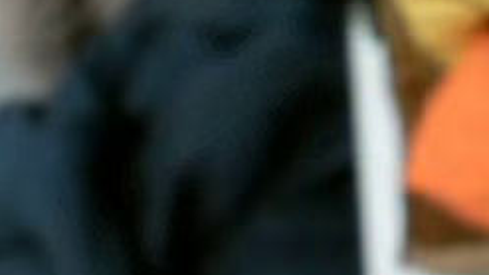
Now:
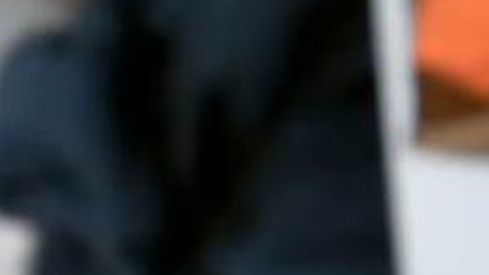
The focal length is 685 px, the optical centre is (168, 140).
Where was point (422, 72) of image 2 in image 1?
[411, 198]
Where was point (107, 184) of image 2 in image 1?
[76, 261]
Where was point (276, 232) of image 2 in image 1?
out of view
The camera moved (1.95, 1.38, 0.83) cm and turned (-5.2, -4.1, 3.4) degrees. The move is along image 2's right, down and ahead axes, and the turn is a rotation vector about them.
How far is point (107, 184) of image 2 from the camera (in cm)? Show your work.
Match in image 1: (76, 261)
Lens distortion: small
With the camera's turn undone = (76, 261) rotated by (5.2, 4.1, -3.4) degrees = (132, 201)
Shift in x = 132 - 107 = 25 px
Pixels from centre = 132 - 168 = -36 px
Depth = (focal length * move right - pixels from centre * move ahead) / shift = (685 * 1.95 - (-36) * 0.83) / 25 = (1335.75 - (-29.88)) / 25 = 1365.63 / 25 = 54.6 cm
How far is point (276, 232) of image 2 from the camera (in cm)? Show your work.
Match in image 1: out of view, so can't triangulate
Depth: about 45.9 cm
